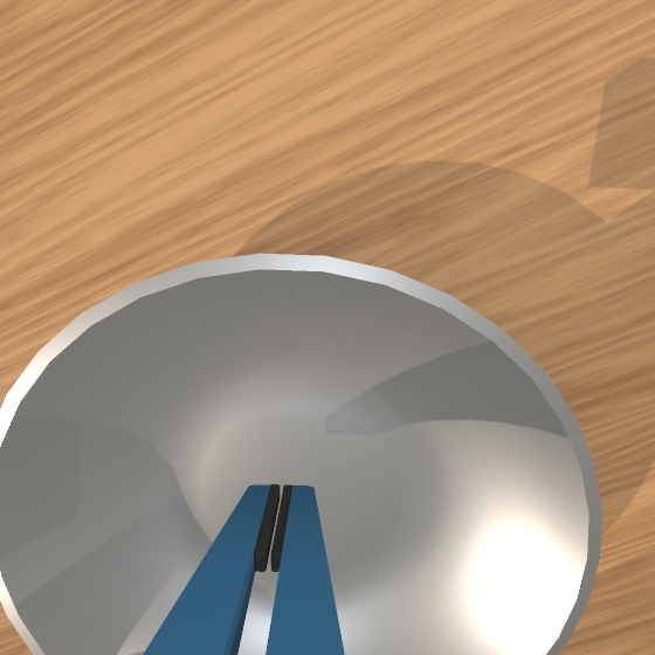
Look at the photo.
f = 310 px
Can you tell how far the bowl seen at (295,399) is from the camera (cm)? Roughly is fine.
9 cm
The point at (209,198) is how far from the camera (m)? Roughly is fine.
0.08 m
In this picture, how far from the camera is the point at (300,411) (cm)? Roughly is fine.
9 cm
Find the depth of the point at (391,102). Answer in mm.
79 mm
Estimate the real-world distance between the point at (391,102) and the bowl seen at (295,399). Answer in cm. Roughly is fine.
8 cm
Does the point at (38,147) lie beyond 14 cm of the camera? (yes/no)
no
